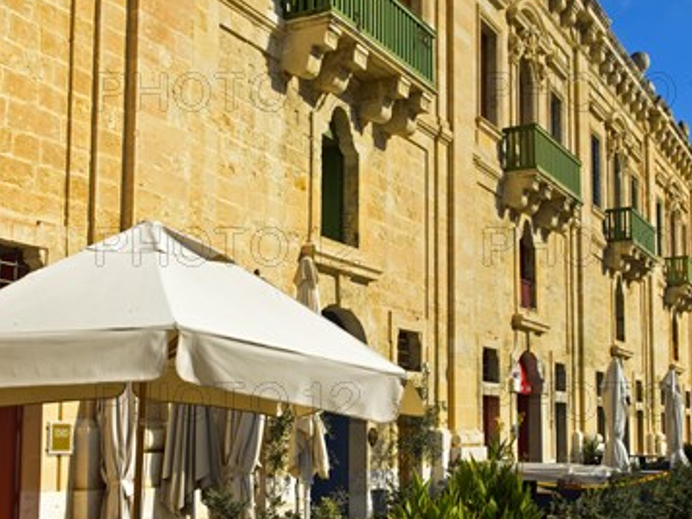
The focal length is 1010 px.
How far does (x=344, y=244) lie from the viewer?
1423 cm

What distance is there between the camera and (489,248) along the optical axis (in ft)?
64.2

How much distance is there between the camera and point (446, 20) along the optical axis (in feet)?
59.8

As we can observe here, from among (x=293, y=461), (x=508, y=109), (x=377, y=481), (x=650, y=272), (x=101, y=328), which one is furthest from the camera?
(x=650, y=272)

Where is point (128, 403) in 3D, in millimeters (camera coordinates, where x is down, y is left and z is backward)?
(1324, 1989, -9155)

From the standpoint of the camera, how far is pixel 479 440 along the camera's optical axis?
17.8 metres

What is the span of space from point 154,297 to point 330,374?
109 centimetres

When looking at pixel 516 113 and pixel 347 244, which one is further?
pixel 516 113

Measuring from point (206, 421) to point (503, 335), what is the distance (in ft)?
33.7

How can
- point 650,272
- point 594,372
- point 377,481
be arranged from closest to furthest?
point 377,481
point 594,372
point 650,272

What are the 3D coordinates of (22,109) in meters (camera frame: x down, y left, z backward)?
(-1.35, 2.90, -8.97)

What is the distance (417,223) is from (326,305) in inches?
142

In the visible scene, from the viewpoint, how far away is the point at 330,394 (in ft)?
18.3

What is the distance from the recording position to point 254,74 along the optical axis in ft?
41.3

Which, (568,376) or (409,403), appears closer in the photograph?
(409,403)

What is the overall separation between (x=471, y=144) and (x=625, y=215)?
1116 cm

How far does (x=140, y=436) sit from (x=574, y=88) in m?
21.7

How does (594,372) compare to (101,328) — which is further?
(594,372)

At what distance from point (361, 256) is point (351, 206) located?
765 millimetres

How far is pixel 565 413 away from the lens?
23556 millimetres

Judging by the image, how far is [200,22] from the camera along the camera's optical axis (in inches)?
456

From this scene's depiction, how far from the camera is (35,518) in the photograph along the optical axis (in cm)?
881

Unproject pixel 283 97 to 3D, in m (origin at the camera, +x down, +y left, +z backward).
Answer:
(-2.09, 0.81, -13.14)
